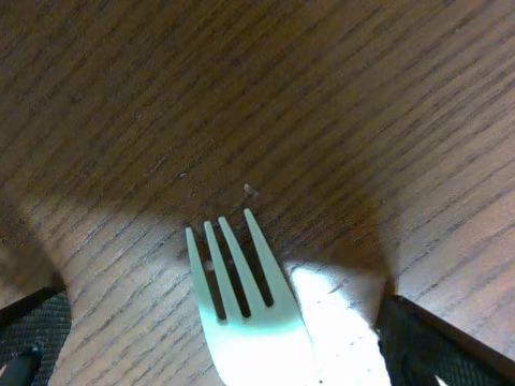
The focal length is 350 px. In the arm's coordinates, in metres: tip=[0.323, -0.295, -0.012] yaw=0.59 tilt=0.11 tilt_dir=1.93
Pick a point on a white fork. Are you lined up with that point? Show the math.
White fork: pixel (259, 343)
Where the gripper would land: (220, 319)
Gap right in the image ≈ 0.009 m
Gap up in the image ≈ -0.001 m
Image right, in the arm's axes = (cos(yaw), sin(yaw)) = (cos(0.59), sin(0.59)) = (0.831, 0.556)
Image up, in the arm's axes = (-sin(yaw), cos(yaw)) = (-0.556, 0.831)
Move = gap right × image right + gap up × image up = 0.009 × (0.831, 0.556) + (-0.001) × (-0.556, 0.831) = (0.008, 0.004) m
Target = tip + move = (0.323, -0.295) + (0.008, 0.004) = (0.331, -0.291) m
Length of the move = √(0.008² + 0.004²) = 0.009 m
Lined up (within 0.02 m)? 0.009 < 0.02, so yes
